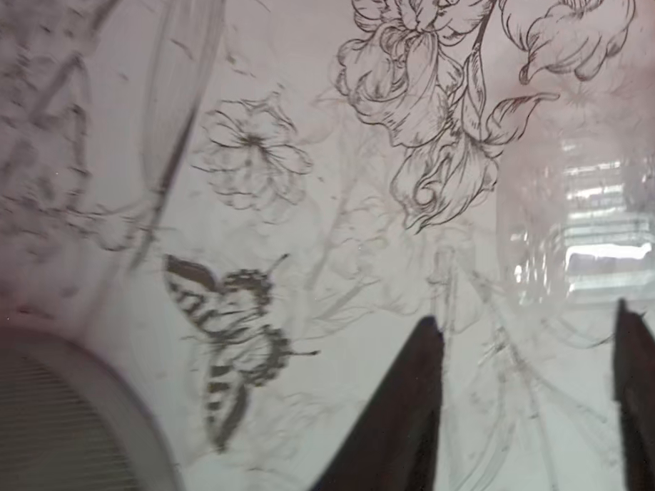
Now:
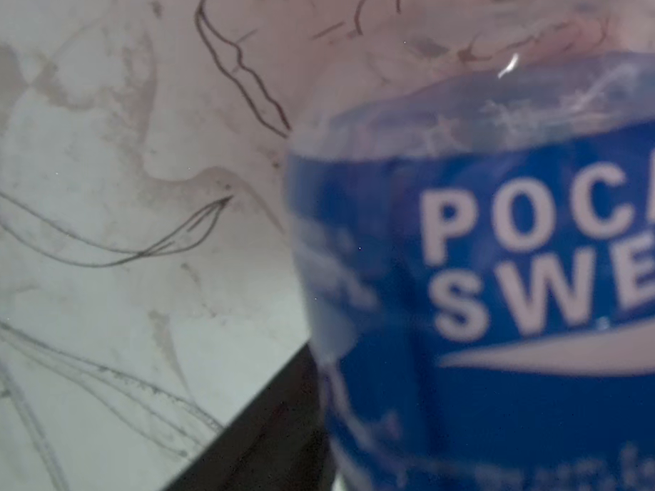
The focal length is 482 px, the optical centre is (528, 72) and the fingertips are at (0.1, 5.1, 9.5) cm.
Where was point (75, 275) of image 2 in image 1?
[573, 352]
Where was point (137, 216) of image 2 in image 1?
[603, 322]
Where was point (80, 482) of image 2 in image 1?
[560, 474]
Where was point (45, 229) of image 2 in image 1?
[562, 327]
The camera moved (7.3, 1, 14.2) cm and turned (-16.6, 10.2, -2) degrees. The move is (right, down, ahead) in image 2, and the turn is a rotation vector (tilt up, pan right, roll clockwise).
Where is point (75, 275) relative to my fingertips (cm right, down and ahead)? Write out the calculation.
Match in image 1: (573, 352)
Lens distortion: small
With the camera's turn undone = (573, 352) rotated by (16.6, -10.2, 2) degrees = (480, 188)
Parallax in x = 480 − 75 = 405 px
Pixels from centre = 480 − 528 = -48 px
Depth = (focal length × move right − pixels from centre × move ahead) / parallax = (482 × 7.3 − (-48) × 14.2) / 405 = (3518.6 − (-681.6)) / 405 = 4200.2 / 405 = 10.4 cm
Right of the camera ≈ -9.8 cm
Down from the camera ≈ 4.1 cm
Offset = (right, down, depth) − fingertips = (-9.8, 4.1, 10.4) − (0.1, 5.1, 9.5) = (-9.9, -1.0, 0.9) cm
Between the fingers? no
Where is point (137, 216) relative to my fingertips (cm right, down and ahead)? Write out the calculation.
Match in image 1: (603, 322)
Lens distortion: small
With the camera's turn undone = (603, 322) rotated by (16.6, -10.2, 2) degrees = (507, 163)
Parallax in x = 507 − 137 = 370 px
Pixels from centre = 507 − 528 = -21 px
Depth = (focal length × move right − pixels from centre × move ahead) / parallax = (482 × 7.3 − (-21) × 14.2) / 370 = (3518.6 − (-298.2)) / 370 = 3816.8 / 370 = 10.3 cm
Right of the camera ≈ -8.4 cm
Down from the camera ≈ 2.9 cm
Offset = (right, down, depth) − fingertips = (-8.4, 2.9, 10.3) − (0.1, 5.1, 9.5) = (-8.5, -2.2, 0.8) cm
Between the fingers? no
